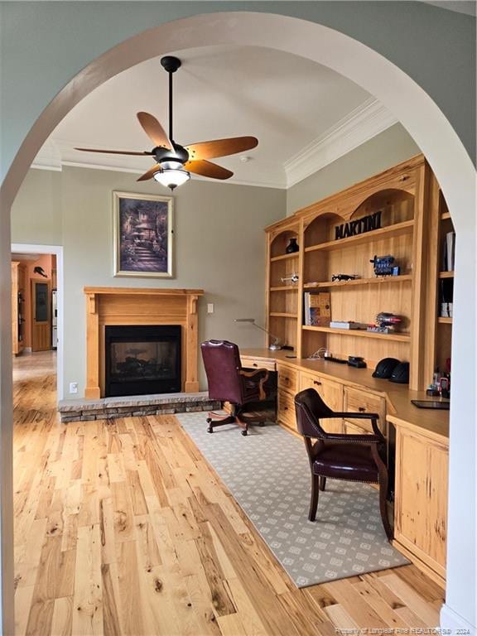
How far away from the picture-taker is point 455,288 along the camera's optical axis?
1.65 m

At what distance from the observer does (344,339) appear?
4.36m

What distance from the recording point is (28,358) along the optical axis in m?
10.1

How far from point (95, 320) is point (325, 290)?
287cm

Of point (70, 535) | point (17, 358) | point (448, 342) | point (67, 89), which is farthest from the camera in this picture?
point (17, 358)

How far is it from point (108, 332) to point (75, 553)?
319cm

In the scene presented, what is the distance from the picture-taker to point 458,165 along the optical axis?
1548mm

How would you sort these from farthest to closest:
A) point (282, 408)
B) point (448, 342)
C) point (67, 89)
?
point (282, 408) → point (448, 342) → point (67, 89)

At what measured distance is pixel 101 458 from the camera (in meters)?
3.56

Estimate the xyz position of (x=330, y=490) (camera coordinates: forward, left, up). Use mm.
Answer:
(2947, -693, -1307)

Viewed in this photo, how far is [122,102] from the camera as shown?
146 inches

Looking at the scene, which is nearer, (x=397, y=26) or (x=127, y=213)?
(x=397, y=26)

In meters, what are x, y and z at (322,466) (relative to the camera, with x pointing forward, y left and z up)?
(2.46, -0.53, -0.94)

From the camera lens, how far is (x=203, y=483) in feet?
10.1

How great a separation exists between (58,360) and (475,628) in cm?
471

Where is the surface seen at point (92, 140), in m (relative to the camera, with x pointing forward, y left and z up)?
(4.62, 1.73, 2.11)

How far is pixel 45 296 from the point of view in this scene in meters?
12.1

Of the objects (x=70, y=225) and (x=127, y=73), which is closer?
(x=127, y=73)

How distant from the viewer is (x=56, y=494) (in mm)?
2852

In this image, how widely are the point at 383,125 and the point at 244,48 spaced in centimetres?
157

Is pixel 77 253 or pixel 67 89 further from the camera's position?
pixel 77 253

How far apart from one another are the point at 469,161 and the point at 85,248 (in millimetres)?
4438

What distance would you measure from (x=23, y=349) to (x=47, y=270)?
2.57m
